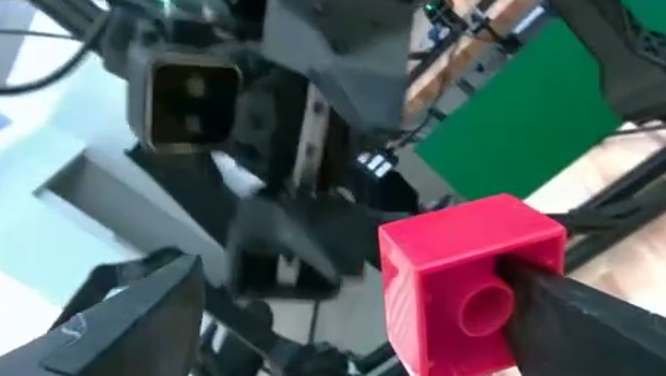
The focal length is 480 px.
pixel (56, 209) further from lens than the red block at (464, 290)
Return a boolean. true
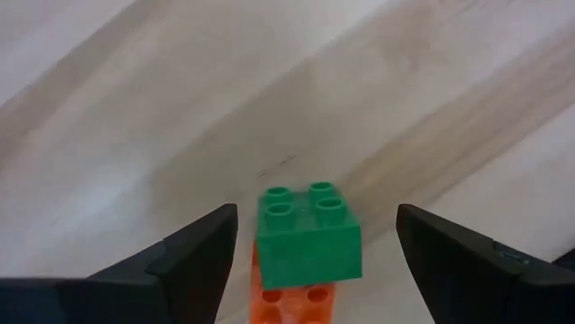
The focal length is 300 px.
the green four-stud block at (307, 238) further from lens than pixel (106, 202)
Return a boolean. false
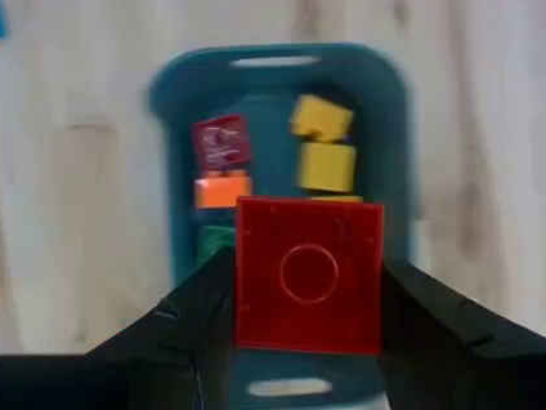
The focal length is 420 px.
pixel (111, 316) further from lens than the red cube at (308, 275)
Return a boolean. true
